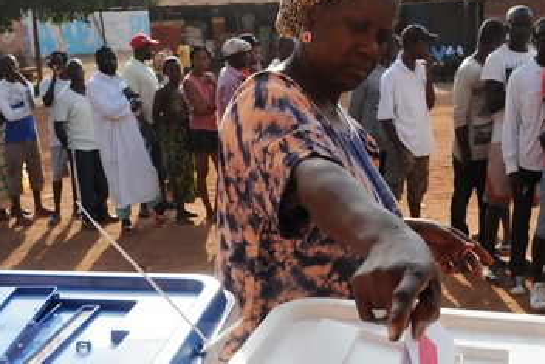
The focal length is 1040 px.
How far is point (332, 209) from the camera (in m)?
1.050
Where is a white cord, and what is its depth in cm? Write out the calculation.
Pixel: (146, 276)
Opposite edges: (70, 155), (215, 344)
Size in the image = sqrt((215 - 70)**2 + (344 - 155)**2) = 238 px
Actual size ~ 26.0 cm
Depth = focal length * actual size / size in the image = 1040 * 26.0 / 238 = 113.6 cm
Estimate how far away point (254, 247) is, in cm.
122.6
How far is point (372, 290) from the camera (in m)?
0.943
